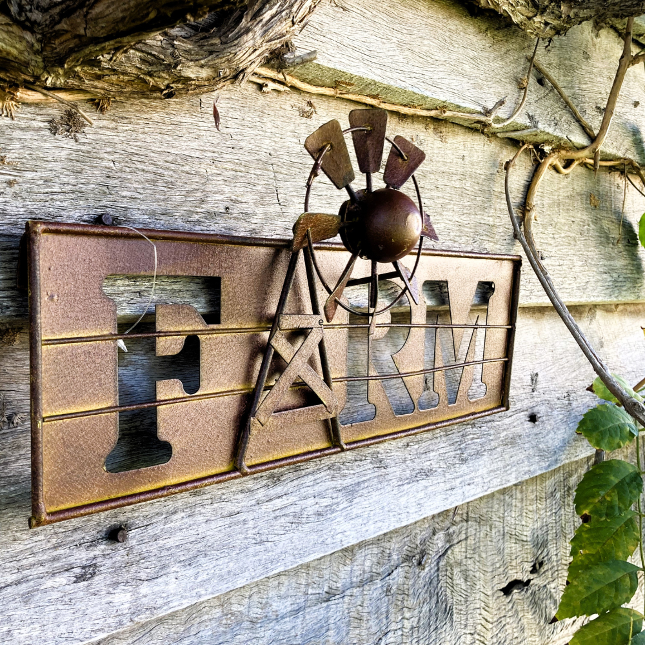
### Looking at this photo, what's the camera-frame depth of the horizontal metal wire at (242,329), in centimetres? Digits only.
60.7

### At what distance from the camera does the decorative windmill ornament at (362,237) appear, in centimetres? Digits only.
56.6

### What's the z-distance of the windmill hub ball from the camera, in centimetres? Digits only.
55.3

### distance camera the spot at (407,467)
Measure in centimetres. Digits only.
79.0

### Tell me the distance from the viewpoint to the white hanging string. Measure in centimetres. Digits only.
59.1

